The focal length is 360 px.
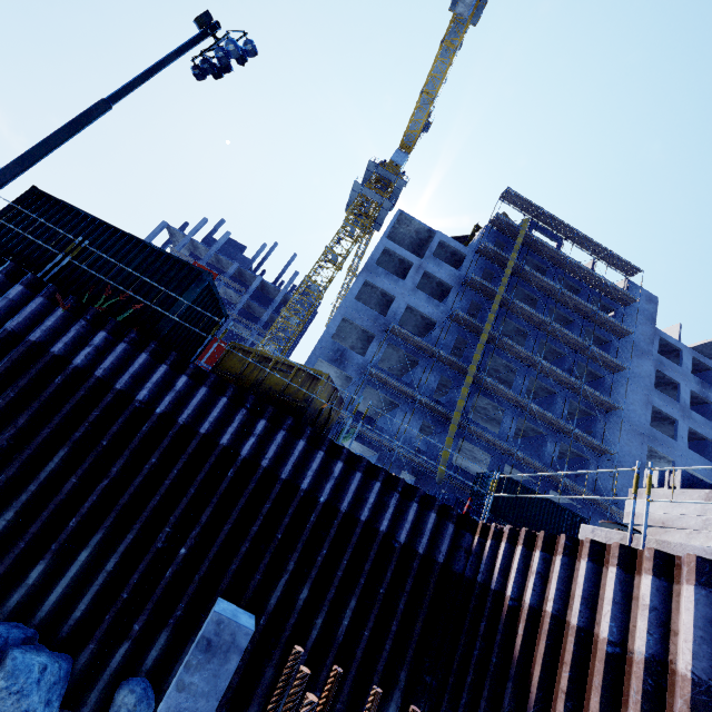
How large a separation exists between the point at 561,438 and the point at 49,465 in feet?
104

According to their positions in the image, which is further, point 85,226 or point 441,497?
point 441,497

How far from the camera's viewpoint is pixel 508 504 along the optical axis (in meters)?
20.2

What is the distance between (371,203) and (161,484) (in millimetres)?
45857

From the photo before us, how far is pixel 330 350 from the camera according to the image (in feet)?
86.0

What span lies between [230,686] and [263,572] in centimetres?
181

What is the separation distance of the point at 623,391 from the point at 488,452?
51.0ft

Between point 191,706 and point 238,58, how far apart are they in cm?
1852

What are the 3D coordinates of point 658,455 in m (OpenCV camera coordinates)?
(27.28, 8.99, 32.16)

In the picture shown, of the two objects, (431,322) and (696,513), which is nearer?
(696,513)

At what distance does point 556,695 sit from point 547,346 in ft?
105

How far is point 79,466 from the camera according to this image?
22.7 feet

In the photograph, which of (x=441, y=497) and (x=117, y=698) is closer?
(x=117, y=698)

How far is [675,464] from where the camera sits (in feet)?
100

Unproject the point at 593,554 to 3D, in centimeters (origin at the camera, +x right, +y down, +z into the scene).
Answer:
(368, 307, 551)

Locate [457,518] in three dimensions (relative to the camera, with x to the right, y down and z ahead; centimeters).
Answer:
(243, 388, 848)

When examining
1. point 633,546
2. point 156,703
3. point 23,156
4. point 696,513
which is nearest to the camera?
point 633,546

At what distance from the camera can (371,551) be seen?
7715 mm

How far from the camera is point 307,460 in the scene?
8133 mm

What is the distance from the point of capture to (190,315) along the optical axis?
10.1 meters

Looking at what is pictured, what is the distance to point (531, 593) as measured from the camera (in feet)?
20.1

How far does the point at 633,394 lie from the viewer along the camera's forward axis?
32.1m

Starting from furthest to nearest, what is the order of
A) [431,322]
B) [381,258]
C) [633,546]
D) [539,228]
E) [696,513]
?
[539,228]
[381,258]
[431,322]
[696,513]
[633,546]
